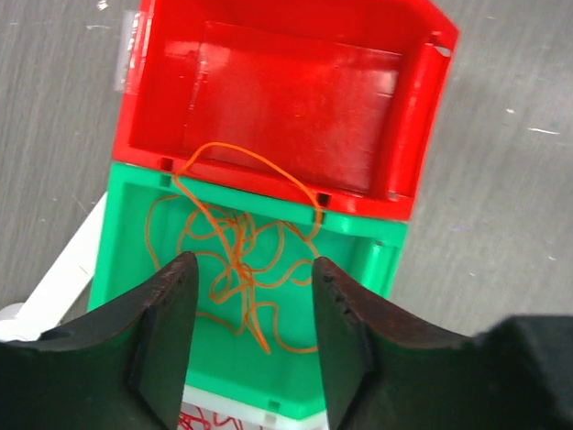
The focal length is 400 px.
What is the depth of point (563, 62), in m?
0.26
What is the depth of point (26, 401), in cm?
4.6
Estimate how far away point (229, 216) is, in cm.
29.7
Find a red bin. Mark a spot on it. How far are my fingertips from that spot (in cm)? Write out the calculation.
Where the fingertips would meet: pixel (252, 260), depth ≈ 14.9 cm
Red bin: pixel (295, 74), depth ≈ 28.2 cm
Ahead = object depth − fingertip depth = 28.2 − 14.9 = 13.3 cm
Right of the fingertips ≈ 2.9 cm
Down from the fingertips ≈ -11.6 cm
Total distance = √(ahead² + right² + down²) = √(13.3² + 2.9² + (-11.6)²) = 17.9 cm
